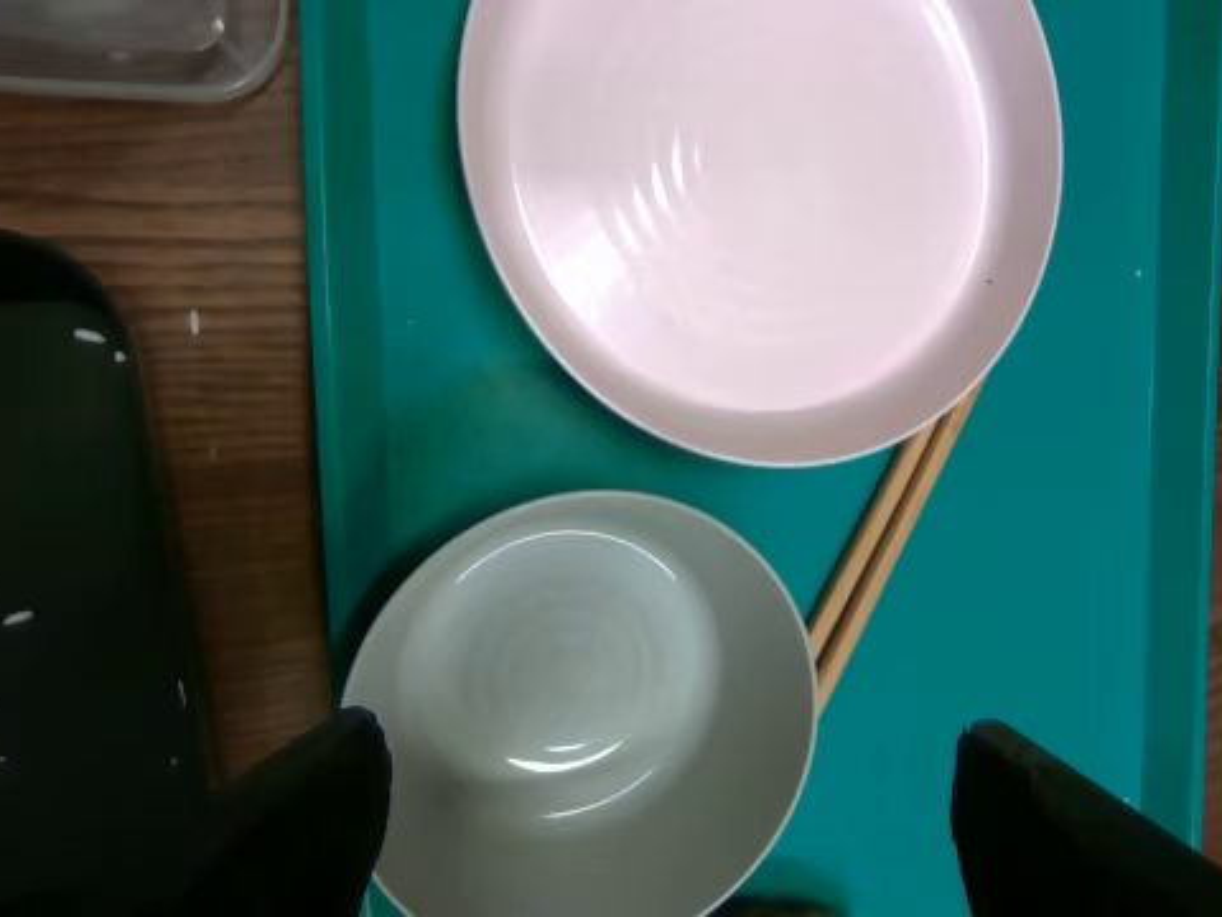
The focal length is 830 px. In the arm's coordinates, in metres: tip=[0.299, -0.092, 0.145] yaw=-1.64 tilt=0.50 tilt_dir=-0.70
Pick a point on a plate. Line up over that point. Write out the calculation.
Plate: at (765, 166)
Going straight down, the gripper lands at: (514, 551)
Offset right in the image: about 0.075 m
Offset up in the image: about 0.113 m
Image right, in the arm's axes = (cos(yaw), sin(yaw)) = (cos(-1.64), sin(-1.64)) = (-0.069, -0.998)
Image up, in the arm's axes = (-sin(yaw), cos(yaw)) = (0.998, -0.069)
Move = offset right * image right + offset up * image up = 0.075 * (-0.069, -0.998) + 0.113 * (0.998, -0.069) = (0.108, -0.083) m
Goal = tip + move = (0.299, -0.092) + (0.108, -0.083) = (0.407, -0.175) m
Length of the move = sqrt(0.108^2 + (-0.083)^2) = 0.136 m
Lined up to begin with (within 0.02 m)? 0.136 >= 0.02, so no
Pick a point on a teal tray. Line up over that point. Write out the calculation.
Teal tray: at (1042, 620)
Going straight down, the gripper lands at: (514, 551)
Offset right in the image: about 0.191 m
Offset up in the image: about -0.035 m
Image right, in the arm's axes = (cos(yaw), sin(yaw)) = (cos(-1.64), sin(-1.64)) = (-0.069, -0.998)
Image up, in the arm's axes = (-sin(yaw), cos(yaw)) = (0.998, -0.069)
Move = offset right * image right + offset up * image up = 0.191 * (-0.069, -0.998) + (-0.035) * (0.998, -0.069) = (-0.048, -0.188) m
Goal = tip + move = (0.299, -0.092) + (-0.048, -0.188) = (0.251, -0.280) m
Length of the move = sqrt((-0.048)^2 + (-0.188)^2) = 0.194 m
Lined up to begin with (within 0.02 m)? 0.194 >= 0.02, so no
